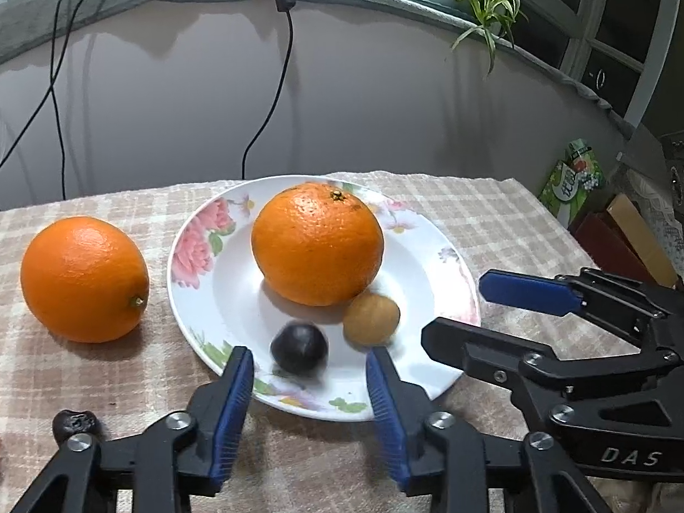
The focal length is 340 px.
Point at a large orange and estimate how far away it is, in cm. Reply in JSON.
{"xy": [316, 243], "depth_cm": 16.3}
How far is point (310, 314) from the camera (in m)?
0.196
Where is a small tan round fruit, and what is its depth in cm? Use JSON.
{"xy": [370, 318], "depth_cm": 16.9}
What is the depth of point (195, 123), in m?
0.384
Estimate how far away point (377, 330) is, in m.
0.168
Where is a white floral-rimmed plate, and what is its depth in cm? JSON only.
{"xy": [450, 254], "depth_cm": 21.4}
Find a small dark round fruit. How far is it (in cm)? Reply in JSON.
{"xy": [298, 347], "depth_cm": 14.4}
